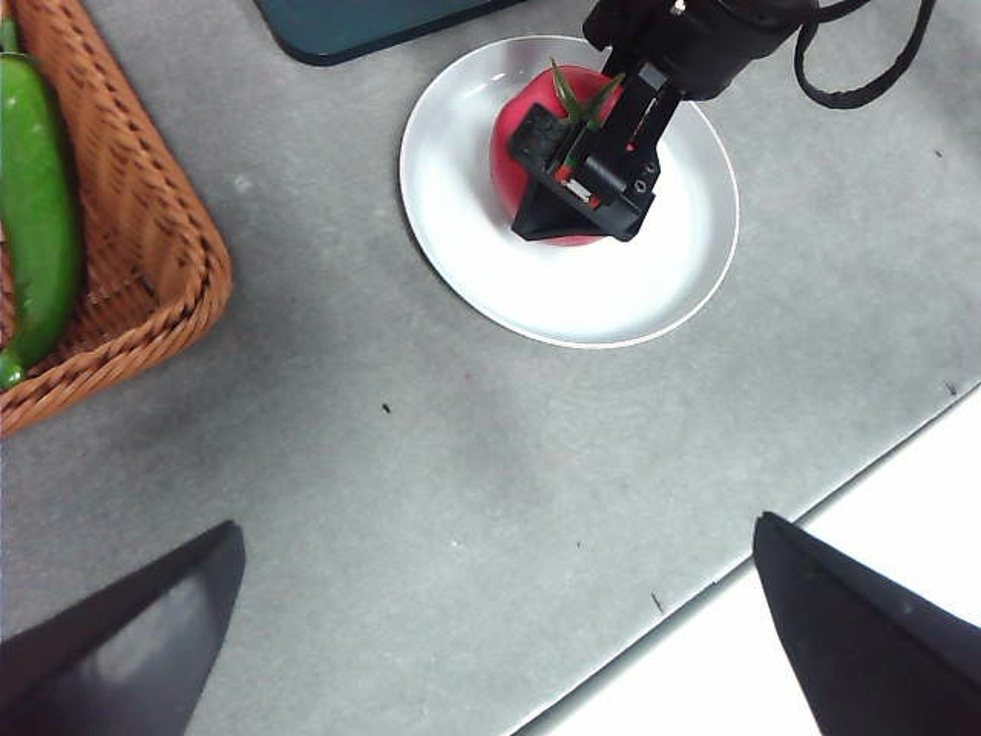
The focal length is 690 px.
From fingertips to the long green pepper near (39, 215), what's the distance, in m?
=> 0.278 m
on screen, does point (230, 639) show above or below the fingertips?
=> below
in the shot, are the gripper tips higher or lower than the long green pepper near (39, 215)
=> lower
